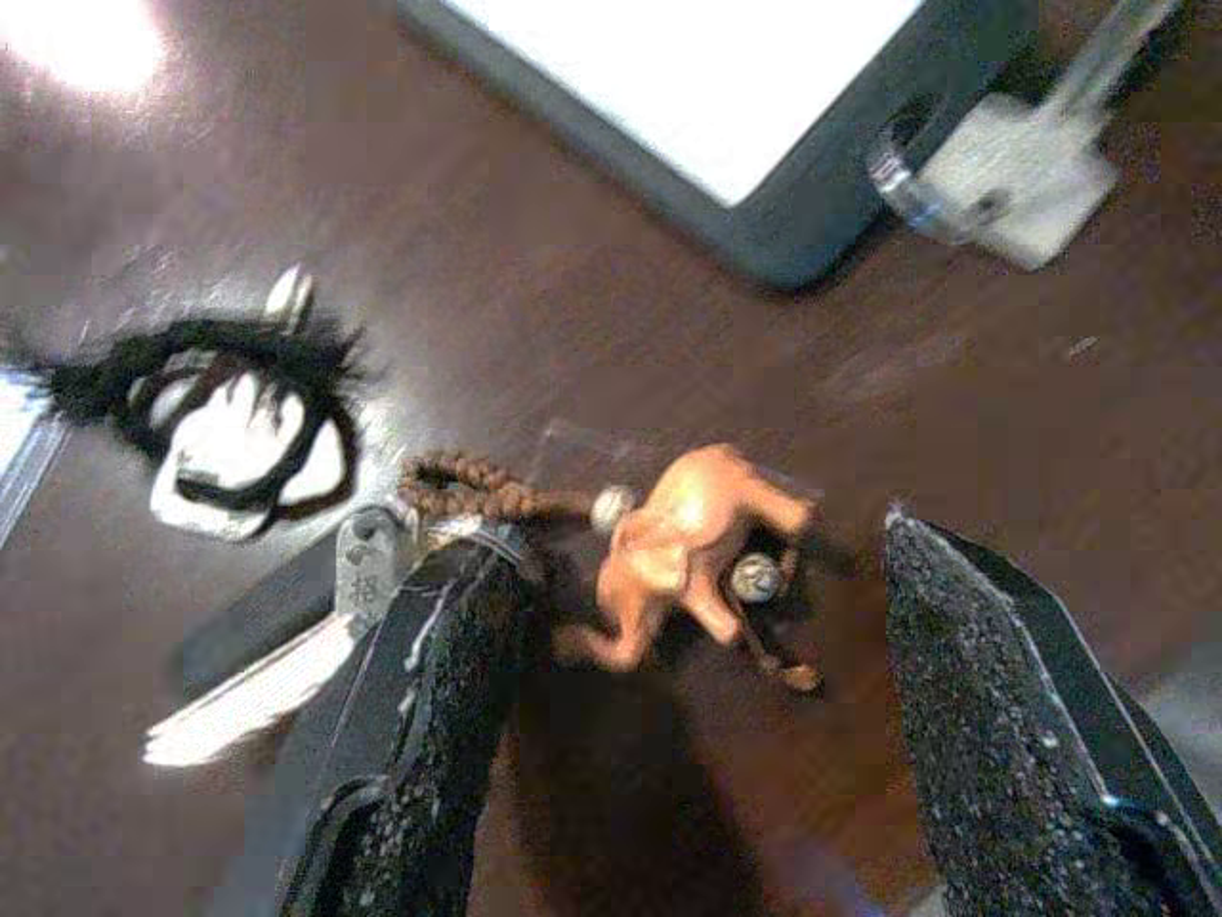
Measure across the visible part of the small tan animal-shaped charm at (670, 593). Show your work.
Real span ≈ 3.4 cm
Edge pixels: (624, 669), (751, 464)
Span in the image = √((751 - 624)² + (669 - 464)²) = 241 px
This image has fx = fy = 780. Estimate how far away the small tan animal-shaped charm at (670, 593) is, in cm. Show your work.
Depth = focal length · real span / span in the image = 780 · 3.4 / 241 = 11.0 cm
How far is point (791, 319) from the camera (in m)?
0.12
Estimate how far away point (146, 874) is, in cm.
11.4
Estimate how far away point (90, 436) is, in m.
0.14
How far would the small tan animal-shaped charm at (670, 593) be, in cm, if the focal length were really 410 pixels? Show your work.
Depth = focal length · real span / span in the image = 410 · 3.4 / 241 = 5.8 cm
